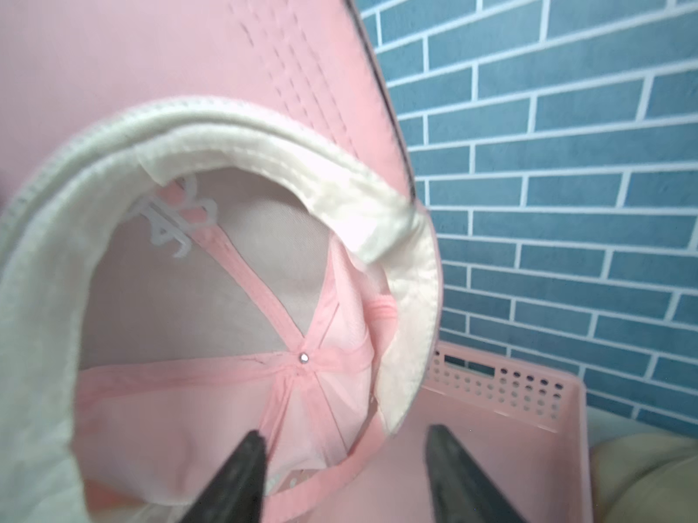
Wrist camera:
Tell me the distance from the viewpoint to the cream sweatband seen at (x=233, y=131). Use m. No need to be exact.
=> 0.09 m.
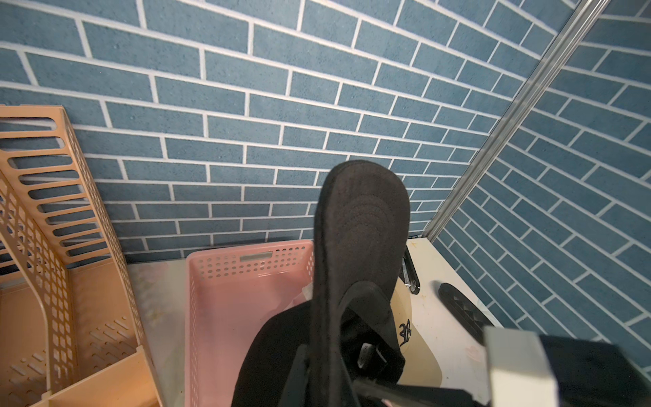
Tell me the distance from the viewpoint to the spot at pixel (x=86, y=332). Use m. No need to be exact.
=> 0.36 m.
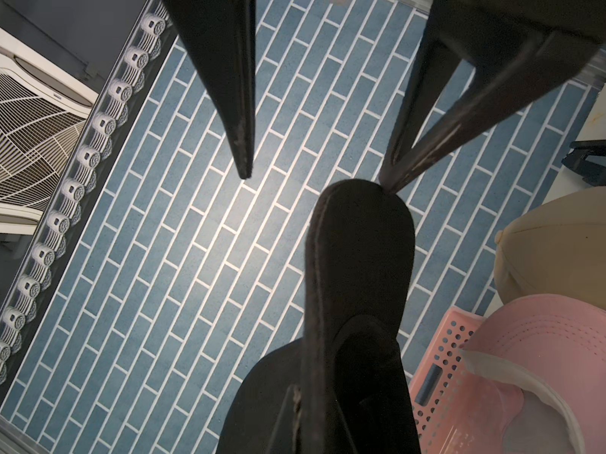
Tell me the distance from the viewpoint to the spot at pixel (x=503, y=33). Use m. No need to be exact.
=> 0.06 m.
